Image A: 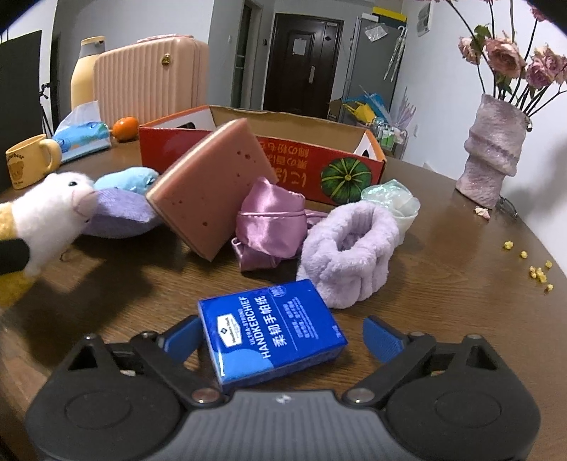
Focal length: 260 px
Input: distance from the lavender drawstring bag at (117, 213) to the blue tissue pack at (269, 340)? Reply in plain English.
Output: They're about 15.0 centimeters apart.
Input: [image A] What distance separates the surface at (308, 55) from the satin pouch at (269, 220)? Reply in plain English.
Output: Looks like 490.3 centimeters.
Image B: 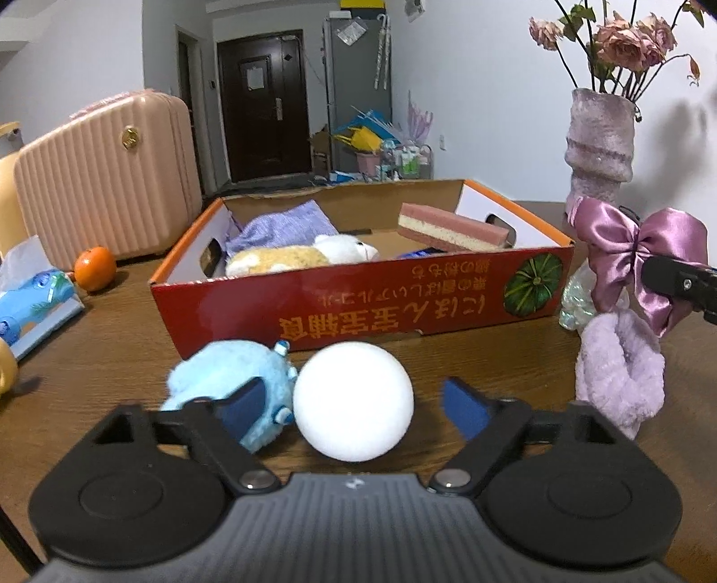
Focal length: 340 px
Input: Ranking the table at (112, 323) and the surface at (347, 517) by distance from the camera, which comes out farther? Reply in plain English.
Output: The farther one is the table at (112, 323).
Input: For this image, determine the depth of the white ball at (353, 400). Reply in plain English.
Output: It's about 14.4 centimeters away.
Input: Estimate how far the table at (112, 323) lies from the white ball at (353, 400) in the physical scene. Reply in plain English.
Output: It comes to 30.0 centimeters.
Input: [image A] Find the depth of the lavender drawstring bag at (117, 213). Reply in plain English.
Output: It's 17.3 centimeters away.
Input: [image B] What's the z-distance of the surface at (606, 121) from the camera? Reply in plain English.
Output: It's 37.3 centimeters away.
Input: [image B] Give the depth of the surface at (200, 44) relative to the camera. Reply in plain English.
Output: The camera is 283.8 centimeters from the surface at (200, 44).
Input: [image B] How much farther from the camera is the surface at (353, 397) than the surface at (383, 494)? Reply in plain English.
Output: 8.9 centimeters behind.
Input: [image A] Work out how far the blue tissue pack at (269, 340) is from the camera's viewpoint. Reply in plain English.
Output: I'd estimate 13.5 centimeters.
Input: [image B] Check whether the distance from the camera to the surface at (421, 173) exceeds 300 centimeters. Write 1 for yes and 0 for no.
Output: 0
